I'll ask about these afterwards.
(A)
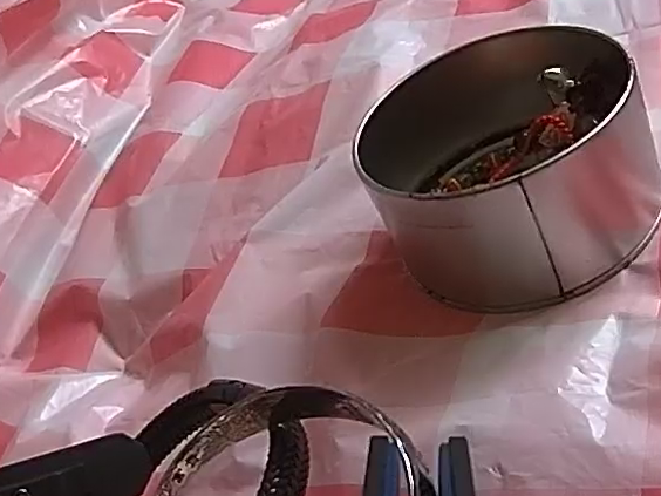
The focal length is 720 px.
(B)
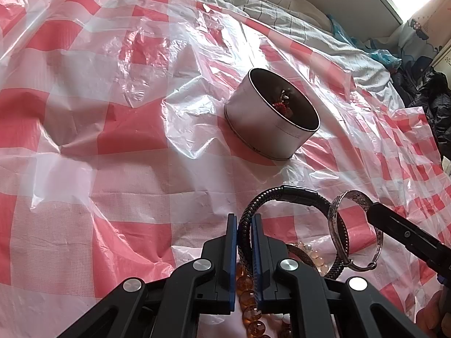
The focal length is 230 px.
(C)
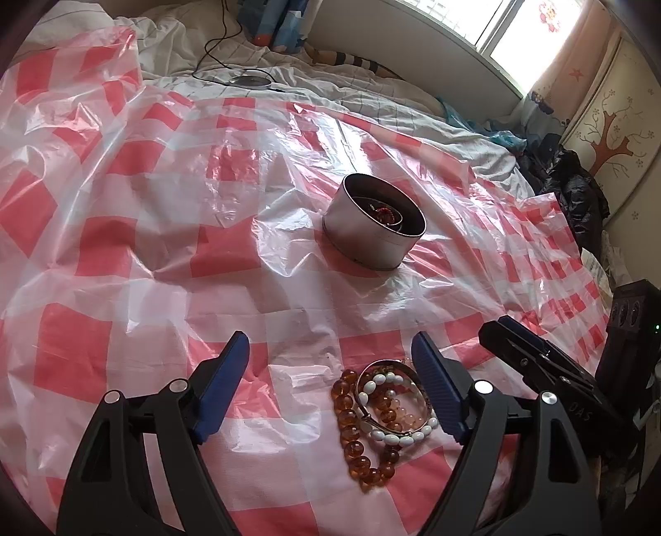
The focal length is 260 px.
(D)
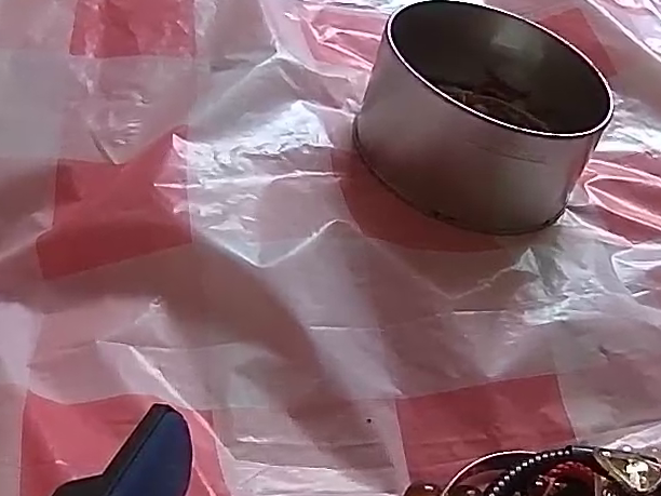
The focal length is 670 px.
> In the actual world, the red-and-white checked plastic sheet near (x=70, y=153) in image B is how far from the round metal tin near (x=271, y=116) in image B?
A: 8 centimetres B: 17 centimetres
B
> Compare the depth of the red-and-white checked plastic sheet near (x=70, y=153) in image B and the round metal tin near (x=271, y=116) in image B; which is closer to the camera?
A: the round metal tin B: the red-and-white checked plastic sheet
B
